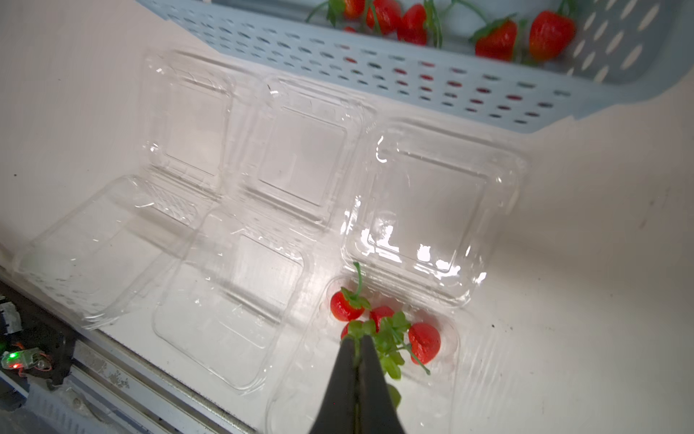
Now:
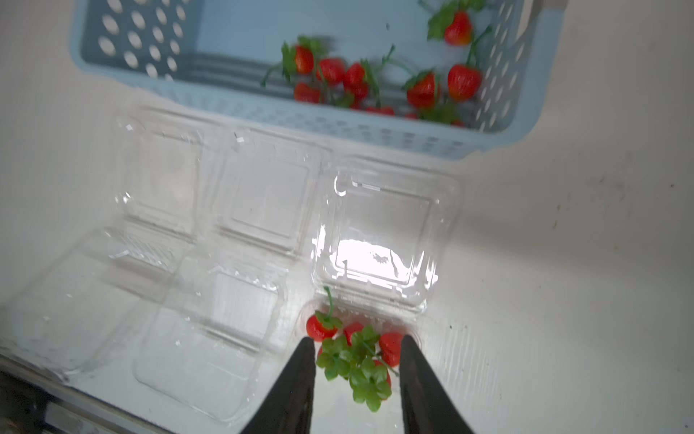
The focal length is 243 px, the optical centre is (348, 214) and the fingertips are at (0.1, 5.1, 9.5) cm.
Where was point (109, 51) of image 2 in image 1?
out of view
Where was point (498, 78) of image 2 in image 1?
[612, 23]
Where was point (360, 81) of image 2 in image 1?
[420, 27]
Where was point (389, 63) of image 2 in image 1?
[460, 4]
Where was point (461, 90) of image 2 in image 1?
[546, 46]
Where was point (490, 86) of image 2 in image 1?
[594, 36]
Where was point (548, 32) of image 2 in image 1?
out of view
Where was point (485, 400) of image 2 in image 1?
[524, 412]
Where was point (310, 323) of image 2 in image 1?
[335, 299]
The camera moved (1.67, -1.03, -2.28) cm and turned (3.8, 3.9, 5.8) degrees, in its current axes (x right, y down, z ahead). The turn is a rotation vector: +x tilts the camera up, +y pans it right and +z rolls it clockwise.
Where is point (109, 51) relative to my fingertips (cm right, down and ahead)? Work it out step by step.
Match in image 1: out of view, so can't triangulate
Depth by eye: about 18.2 cm
Right of the camera: about -18.0 cm
Down from the camera: about -11.4 cm
From the fingertips = (right, down, depth) - fingertips = (-18.0, -11.4, 18.2) - (0.1, 5.1, 9.5) = (-18.1, -16.5, 8.7) cm
Would closing now pinch that exact spot? no
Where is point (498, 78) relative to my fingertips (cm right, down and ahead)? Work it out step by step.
Match in image 1: (612, 23)
Lens distortion: small
With the camera's turn undone = (612, 23) rotated by (-3.8, -3.9, -5.8) degrees = (550, 37)
Disparity in x = 550 - 498 = 52 px
Pixels from centre = 550 - 348 = 202 px
Depth = (focal length * move right - pixels from centre * move ahead) / disparity = (243 * 1.67 - 202 * (-2.28)) / 52 = (405.81 - (-460.56)) / 52 = 866.37 / 52 = 16.7 cm
Right of the camera: about 10.3 cm
Down from the camera: about -8.7 cm
From the fingertips = (right, down, depth) - fingertips = (10.3, -8.7, 16.7) - (0.1, 5.1, 9.5) = (10.2, -13.8, 7.2) cm
Would closing now pinch that exact spot? no
